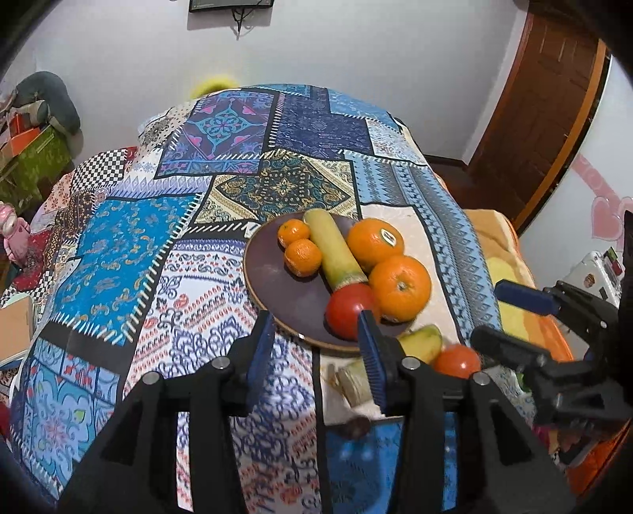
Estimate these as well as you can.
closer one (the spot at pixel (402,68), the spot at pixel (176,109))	spot at pixel (176,109)
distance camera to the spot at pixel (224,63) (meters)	0.870
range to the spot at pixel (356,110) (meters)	0.525
